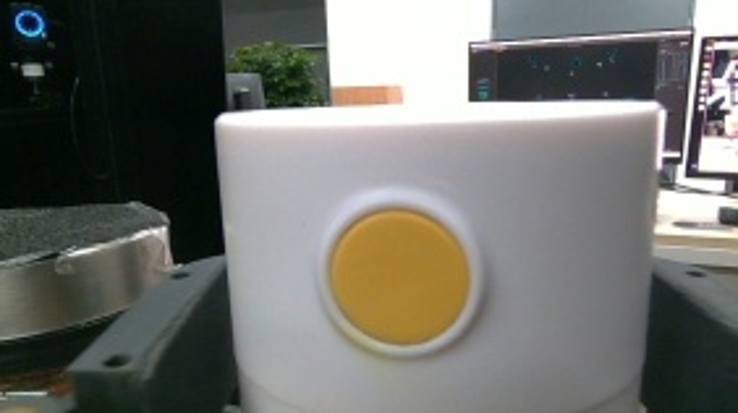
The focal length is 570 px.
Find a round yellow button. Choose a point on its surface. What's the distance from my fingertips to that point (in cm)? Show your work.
Where the fingertips would meet: at (427, 288), depth ≈ 11.2 cm
Round yellow button: at (399, 278), depth ≈ 6.1 cm
Ahead = object depth − fingertip depth = 6.1 − 11.2 = -5.1 cm
Right of the fingertips ≈ -0.7 cm
Down from the fingertips ≈ -0.4 cm
Straight-line distance = √(ahead² + right² + down²) = √((-5.1)² + (-0.7)² + (-0.4)²) = 5.2 cm
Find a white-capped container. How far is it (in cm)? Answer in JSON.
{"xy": [435, 322], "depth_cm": 6.2}
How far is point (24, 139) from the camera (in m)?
1.290
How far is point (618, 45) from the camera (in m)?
1.558
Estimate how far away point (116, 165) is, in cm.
135.8
